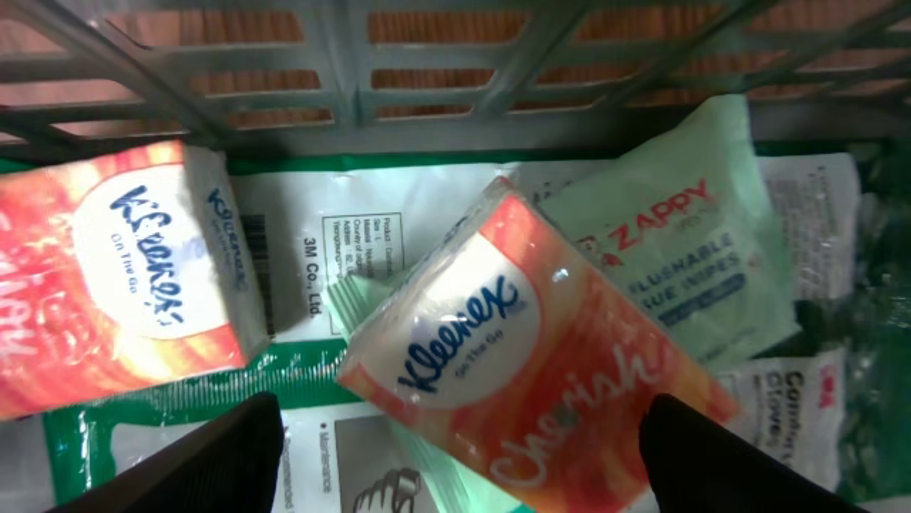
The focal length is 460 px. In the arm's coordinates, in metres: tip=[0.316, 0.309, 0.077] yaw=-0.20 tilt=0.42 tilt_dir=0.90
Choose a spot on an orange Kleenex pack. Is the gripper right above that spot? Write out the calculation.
Orange Kleenex pack: at (528, 356)
Spot straight below the gripper: (454, 420)
Gap right in the picture ≈ 0.014 m
Gap up in the picture ≈ 0.014 m
Picture right, in the arm's axes = (cos(yaw), sin(yaw)) = (cos(-0.20), sin(-0.20)) = (0.980, -0.199)
Picture up, in the arm's axes = (-sin(yaw), cos(yaw)) = (0.199, 0.980)
Move = gap right × picture right + gap up × picture up = 0.014 × (0.980, -0.199) + 0.014 × (0.199, 0.980) = (0.017, 0.011) m
Target = tip + move = (0.316, 0.309) + (0.017, 0.011) = (0.333, 0.320) m
Length of the move = √(0.017² + 0.011²) = 0.02025 m
Lined up (within 0.02 m)? 0.02025 ≥ 0.02, so no
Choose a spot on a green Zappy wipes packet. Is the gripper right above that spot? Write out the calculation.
Green Zappy wipes packet: at (676, 244)
Spot straight below the gripper: (454, 420)
Gap right in the picture ≈ 0.067 m
Gap up in the picture ≈ 0.035 m
Picture right, in the arm's axes = (cos(yaw), sin(yaw)) = (cos(-0.20), sin(-0.20)) = (0.980, -0.199)
Picture up, in the arm's axes = (-sin(yaw), cos(yaw)) = (0.199, 0.980)
Move = gap right × picture right + gap up × picture up = 0.067 × (0.980, -0.199) + 0.035 × (0.199, 0.980) = (0.073, 0.021) m
Target = tip + move = (0.316, 0.309) + (0.073, 0.021) = (0.389, 0.330) m
Length of the move = √(0.073² + 0.021²) = 0.076 m
Lined up (within 0.02 m)? 0.076 ≥ 0.02, so no
